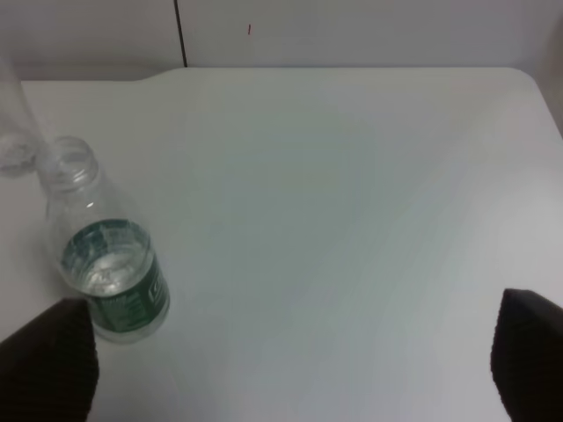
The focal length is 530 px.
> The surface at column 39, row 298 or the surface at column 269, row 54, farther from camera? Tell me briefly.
Looks like the surface at column 269, row 54.
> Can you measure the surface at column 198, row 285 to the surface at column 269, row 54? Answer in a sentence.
My estimate is 11.5 inches.
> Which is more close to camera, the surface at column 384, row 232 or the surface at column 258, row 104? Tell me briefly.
The surface at column 384, row 232, it seems.
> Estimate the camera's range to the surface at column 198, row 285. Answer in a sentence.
The depth is 16.3 inches.
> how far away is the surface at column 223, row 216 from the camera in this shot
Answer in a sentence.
That's 18.0 inches.
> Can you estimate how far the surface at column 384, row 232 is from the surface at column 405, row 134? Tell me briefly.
Around 5.0 inches.
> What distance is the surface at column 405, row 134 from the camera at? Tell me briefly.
About 20.7 inches from the camera.
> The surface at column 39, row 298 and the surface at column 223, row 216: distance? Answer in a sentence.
I'd say 6.2 inches.
